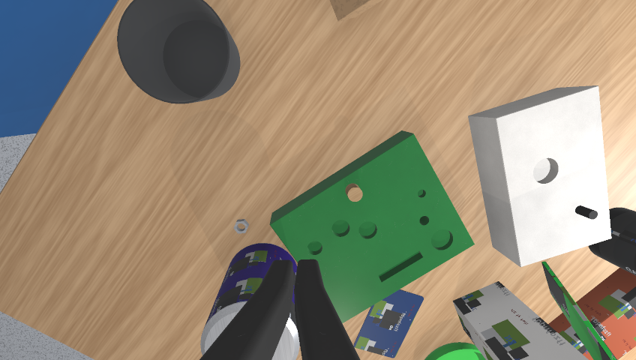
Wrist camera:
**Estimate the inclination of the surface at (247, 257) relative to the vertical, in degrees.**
About 0 deg.

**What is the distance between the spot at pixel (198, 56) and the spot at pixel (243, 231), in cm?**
About 17.0 centimeters.

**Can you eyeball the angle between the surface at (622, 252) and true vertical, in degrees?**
About 0 deg.

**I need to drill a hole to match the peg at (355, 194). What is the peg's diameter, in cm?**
About 1.3 centimeters.

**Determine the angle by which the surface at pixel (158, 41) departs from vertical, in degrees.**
About 4 deg.

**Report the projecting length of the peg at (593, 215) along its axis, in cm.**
About 1.5 centimeters.

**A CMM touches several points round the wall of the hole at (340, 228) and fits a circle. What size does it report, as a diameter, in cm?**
About 1.7 centimeters.

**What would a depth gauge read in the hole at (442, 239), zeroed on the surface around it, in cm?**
About 0.6 centimeters.

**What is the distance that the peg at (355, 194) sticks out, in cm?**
About 1.4 centimeters.

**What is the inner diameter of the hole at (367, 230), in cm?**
About 1.8 centimeters.

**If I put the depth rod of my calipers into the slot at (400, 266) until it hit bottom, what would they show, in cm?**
About 1.1 centimeters.

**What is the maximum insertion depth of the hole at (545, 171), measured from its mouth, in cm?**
About 1.0 centimeters.

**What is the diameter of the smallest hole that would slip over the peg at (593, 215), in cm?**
About 0.8 centimeters.

